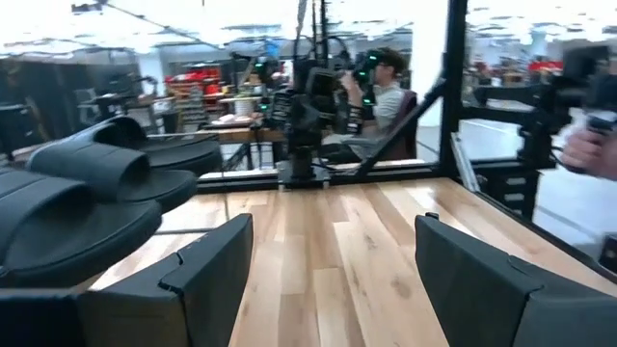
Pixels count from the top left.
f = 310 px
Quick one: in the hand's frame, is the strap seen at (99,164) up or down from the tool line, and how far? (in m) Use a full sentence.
In the end effector's frame, the vertical correction needed to align with the strap seen at (99,164) is 0.028m down.

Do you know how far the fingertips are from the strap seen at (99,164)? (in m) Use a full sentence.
The separation between the fingertips and the strap seen at (99,164) measures 0.257m.

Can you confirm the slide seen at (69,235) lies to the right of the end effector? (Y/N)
N

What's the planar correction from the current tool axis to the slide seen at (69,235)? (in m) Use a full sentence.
To line the gripper up with the slide seen at (69,235) in its own frame, it should move 0.170m to the left and 0.052m down.

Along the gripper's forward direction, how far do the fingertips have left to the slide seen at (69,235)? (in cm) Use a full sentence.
To be level with the slide seen at (69,235), the gripper must still advance 8.2cm.

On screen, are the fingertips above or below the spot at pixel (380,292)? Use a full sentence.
In the frame, the fingertips are above the spot at pixel (380,292).

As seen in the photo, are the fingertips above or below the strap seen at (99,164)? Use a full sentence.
In the photo, the fingertips are below the strap seen at (99,164).

